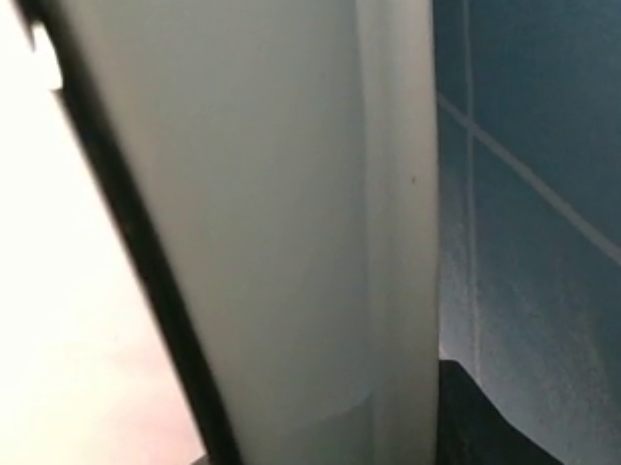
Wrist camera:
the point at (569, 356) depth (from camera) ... 14 cm
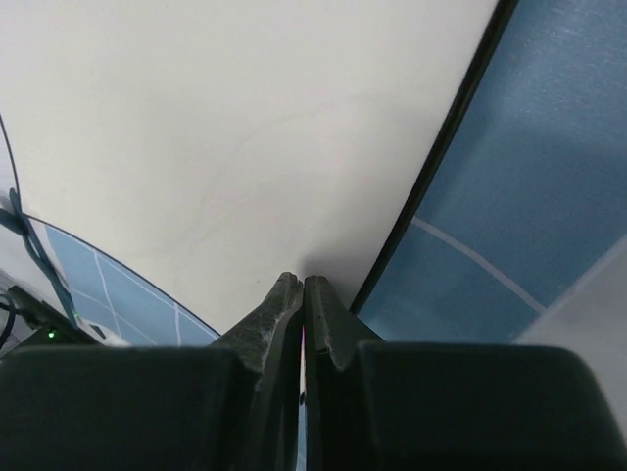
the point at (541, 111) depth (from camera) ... 9 cm
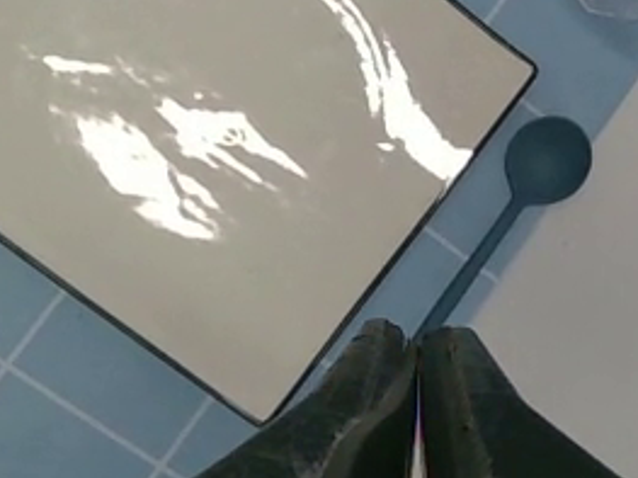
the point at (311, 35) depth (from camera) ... 44 cm
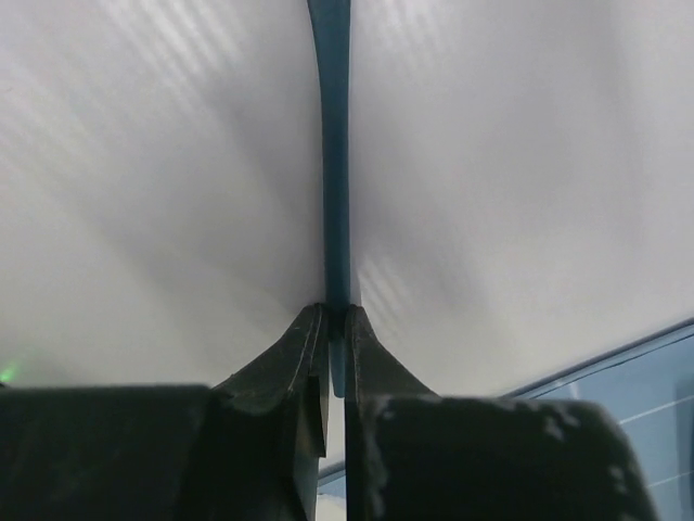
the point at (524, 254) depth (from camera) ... 14 cm
